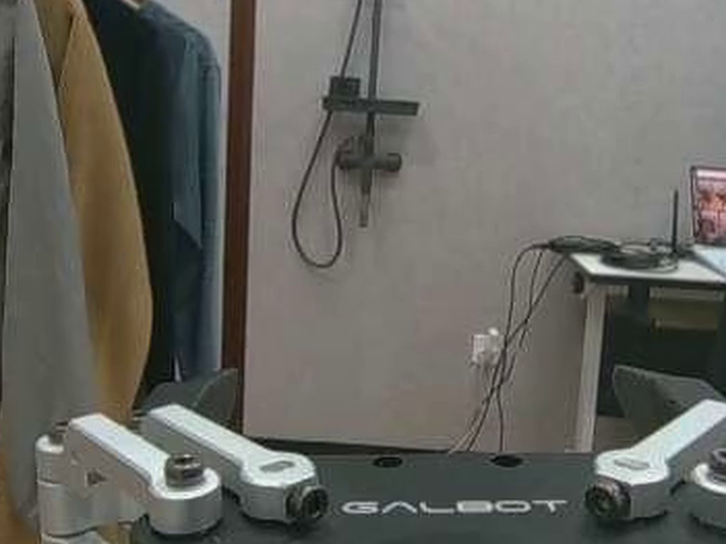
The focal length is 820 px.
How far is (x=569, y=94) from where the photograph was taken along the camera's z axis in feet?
7.70

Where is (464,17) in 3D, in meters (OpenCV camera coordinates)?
(0.297, -0.746, 2.325)

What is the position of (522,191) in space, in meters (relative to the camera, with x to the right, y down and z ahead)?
(0.476, -0.241, 2.409)

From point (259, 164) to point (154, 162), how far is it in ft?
4.49

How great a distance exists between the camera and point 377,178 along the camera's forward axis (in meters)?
2.43

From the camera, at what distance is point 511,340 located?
2.48 m

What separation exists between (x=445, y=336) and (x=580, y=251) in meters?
0.54

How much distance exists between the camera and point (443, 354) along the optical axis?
251.8 cm

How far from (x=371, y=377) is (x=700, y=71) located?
1.34 m

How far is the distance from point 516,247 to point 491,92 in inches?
18.50

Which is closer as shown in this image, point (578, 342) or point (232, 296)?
point (232, 296)

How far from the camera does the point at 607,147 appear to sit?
7.769 feet

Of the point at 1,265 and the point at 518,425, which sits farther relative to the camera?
the point at 518,425

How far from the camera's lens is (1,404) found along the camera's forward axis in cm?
91.7

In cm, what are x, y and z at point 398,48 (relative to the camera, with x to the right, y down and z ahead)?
(10.4, -65.9, 235.5)

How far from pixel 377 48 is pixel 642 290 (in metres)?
1.00

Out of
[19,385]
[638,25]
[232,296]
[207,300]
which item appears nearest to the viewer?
[19,385]

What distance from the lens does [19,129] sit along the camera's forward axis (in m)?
0.87

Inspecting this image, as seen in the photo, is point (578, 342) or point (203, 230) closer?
point (203, 230)

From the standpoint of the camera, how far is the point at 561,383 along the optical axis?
249.6 centimetres

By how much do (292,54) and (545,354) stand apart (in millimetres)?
1178

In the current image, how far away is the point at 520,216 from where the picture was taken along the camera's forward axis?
242.3 cm

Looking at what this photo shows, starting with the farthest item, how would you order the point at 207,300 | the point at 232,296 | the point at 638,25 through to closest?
the point at 638,25, the point at 232,296, the point at 207,300
